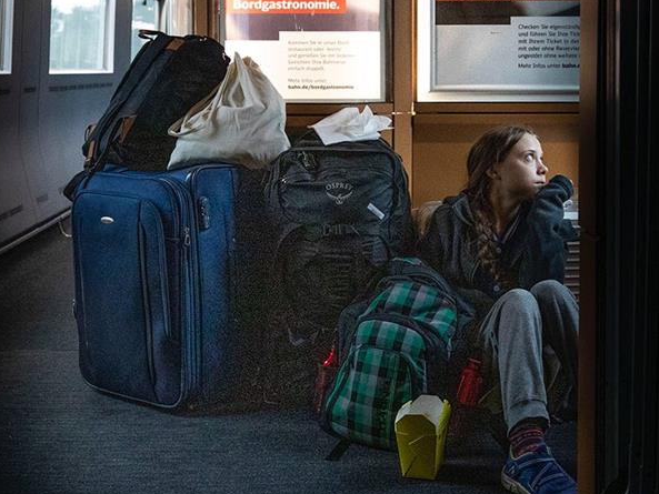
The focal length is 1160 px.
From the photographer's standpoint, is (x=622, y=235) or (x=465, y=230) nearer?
(x=622, y=235)

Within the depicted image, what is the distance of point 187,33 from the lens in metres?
3.59

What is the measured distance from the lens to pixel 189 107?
3.48 metres

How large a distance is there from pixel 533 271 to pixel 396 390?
577 millimetres

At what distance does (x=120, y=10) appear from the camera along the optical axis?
16.6 ft

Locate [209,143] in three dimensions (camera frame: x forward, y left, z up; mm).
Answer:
(3471, 360, 310)

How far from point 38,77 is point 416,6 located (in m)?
3.14

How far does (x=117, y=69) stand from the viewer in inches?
149

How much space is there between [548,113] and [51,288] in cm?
171

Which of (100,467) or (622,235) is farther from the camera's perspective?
(100,467)

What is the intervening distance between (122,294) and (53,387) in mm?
412

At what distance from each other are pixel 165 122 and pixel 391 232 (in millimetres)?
760

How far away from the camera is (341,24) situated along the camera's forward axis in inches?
143

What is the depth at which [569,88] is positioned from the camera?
3.61m

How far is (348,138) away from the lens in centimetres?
356

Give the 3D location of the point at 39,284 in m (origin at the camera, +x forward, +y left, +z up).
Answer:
(3.85, 0.96, -0.13)

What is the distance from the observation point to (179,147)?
3.46 metres

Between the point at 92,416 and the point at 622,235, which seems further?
the point at 92,416

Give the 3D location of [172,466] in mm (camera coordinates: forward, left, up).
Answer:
(3268, 441, -619)

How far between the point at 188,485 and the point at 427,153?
4.19ft

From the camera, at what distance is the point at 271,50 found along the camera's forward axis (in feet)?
11.8
